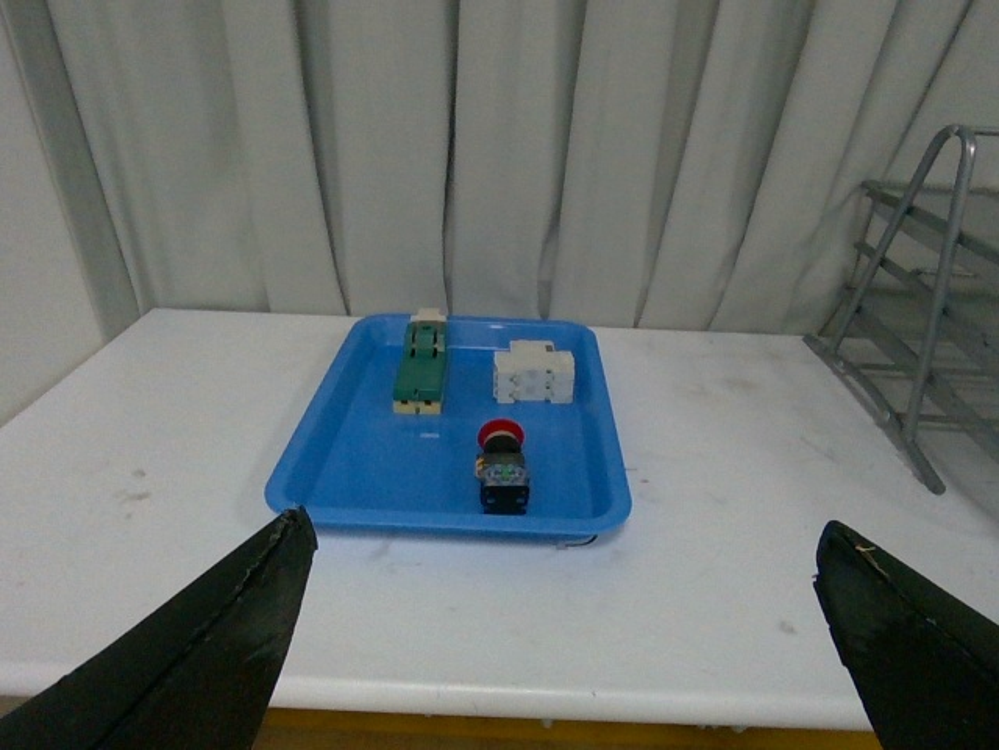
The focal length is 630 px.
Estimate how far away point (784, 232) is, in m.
0.66
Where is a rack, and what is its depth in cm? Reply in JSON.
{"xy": [962, 238], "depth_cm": 50.6}
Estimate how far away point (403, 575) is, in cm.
42.0
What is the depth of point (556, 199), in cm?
66.2
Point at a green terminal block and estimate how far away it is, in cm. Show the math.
Position in the image: (417, 394)
Endpoints: (401, 360), (445, 364)
Span in the image = sqrt((445 - 401)^2 + (364 - 360)^2) = 44 px
Actual span ≈ 4.3 cm
Depth = focal length * actual span / span in the image = 630 * 4.3 / 44 = 61.6 cm
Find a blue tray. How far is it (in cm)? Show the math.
Position in the image: (366, 467)
Endpoints: (302, 416), (616, 433)
Span in the image = sqrt((616 - 302)^2 + (433 - 416)^2) = 314 px
Actual span ≈ 26.1 cm
Depth = focal length * actual span / span in the image = 630 * 26.1 / 314 = 52.4 cm
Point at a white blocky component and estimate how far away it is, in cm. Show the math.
Position in the image: (533, 371)
Endpoints: (494, 371), (573, 371)
Span in the image = 573 - 494 = 79 px
Actual span ≈ 7.5 cm
Depth = focal length * actual span / span in the image = 630 * 7.5 / 79 = 59.8 cm
